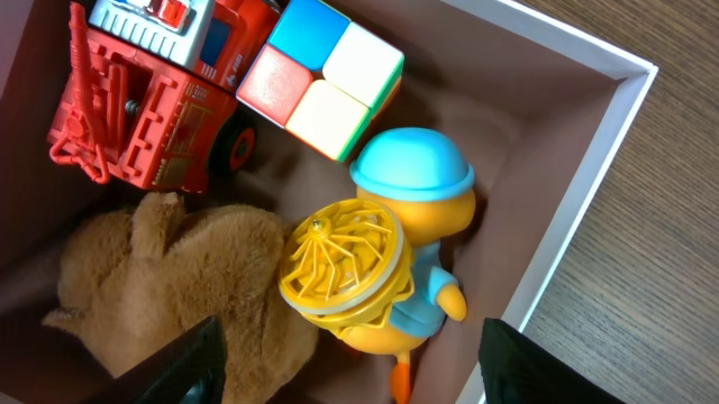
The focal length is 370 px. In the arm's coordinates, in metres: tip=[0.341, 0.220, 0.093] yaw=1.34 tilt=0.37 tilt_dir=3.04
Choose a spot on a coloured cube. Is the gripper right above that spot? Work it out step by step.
Coloured cube: pixel (328, 122)
Going straight down, the gripper lands at: (361, 291)
Offset right in the image ≈ -0.014 m
Offset up in the image ≈ 0.063 m
Image right, in the arm's axes = (cos(yaw), sin(yaw)) = (cos(1.34), sin(1.34)) = (0.229, 0.973)
Image up, in the arm's axes = (-sin(yaw), cos(yaw)) = (-0.973, 0.229)
Move = offset right × image right + offset up × image up = -0.014 × (0.229, 0.973) + 0.063 × (-0.973, 0.229) = (-0.065, 0.001) m
Target = tip + move = (0.341, 0.220) + (-0.065, 0.001) = (0.276, 0.221) m
Length of the move = √((-0.065)² + 0.001²) = 0.065 m
Lined up (within 0.02 m)? 0.065 ≥ 0.02, so no
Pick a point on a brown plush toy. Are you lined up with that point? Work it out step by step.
Brown plush toy: pixel (163, 267)
Going straight down, the gripper lands at: (361, 291)
Offset right in the image ≈ -0.073 m
Offset up in the image ≈ 0.008 m
Image right, in the arm's axes = (cos(yaw), sin(yaw)) = (cos(1.34), sin(1.34)) = (0.229, 0.973)
Image up, in the arm's axes = (-sin(yaw), cos(yaw)) = (-0.973, 0.229)
Move = offset right × image right + offset up × image up = -0.073 × (0.229, 0.973) + 0.008 × (-0.973, 0.229) = (-0.025, -0.069) m
Target = tip + move = (0.341, 0.220) + (-0.025, -0.069) = (0.316, 0.151) m
Length of the move = √((-0.025)² + (-0.069)²) = 0.073 m
Lined up (within 0.02 m)? 0.073 ≥ 0.02, so no
